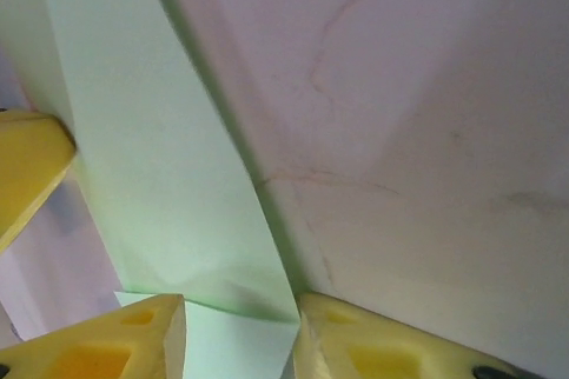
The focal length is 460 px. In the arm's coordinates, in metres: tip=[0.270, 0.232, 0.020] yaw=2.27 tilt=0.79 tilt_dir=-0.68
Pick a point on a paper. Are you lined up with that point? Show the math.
Paper: pixel (143, 139)
Spot straight below the gripper: (267, 292)
Error right in the image ~ -0.043 m
Error up in the image ~ 0.019 m
Image right, in the arm's axes = (cos(yaw), sin(yaw)) = (cos(2.27), sin(2.27)) = (-0.644, 0.765)
Image up, in the arm's axes = (-sin(yaw), cos(yaw)) = (-0.765, -0.644)
Move = error right * image right + error up * image up = -0.043 * (-0.644, 0.765) + 0.019 * (-0.765, -0.644) = (0.013, -0.045) m
New position = tip + move = (0.270, 0.232) + (0.013, -0.045) = (0.283, 0.187) m
Length of the move = sqrt(0.013**2 + (-0.045)**2) = 0.047 m
Lined up (within 0.02 m)? 0.047 >= 0.02, so no
